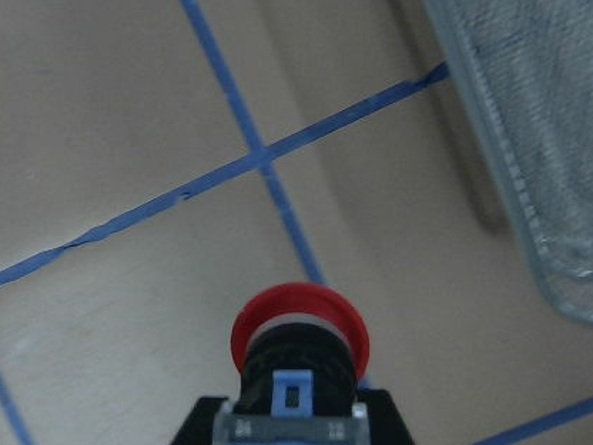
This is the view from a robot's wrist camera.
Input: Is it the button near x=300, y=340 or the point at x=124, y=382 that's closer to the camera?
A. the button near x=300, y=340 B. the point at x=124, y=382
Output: A.
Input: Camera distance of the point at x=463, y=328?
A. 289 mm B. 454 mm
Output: B.
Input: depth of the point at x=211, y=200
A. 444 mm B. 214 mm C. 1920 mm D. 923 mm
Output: A.
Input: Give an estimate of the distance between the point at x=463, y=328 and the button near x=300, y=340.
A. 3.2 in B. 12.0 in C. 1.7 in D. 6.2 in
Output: B.
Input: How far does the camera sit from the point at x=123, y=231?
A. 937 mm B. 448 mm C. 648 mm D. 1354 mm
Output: B.
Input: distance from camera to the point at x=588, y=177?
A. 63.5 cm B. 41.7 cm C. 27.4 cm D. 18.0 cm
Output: B.
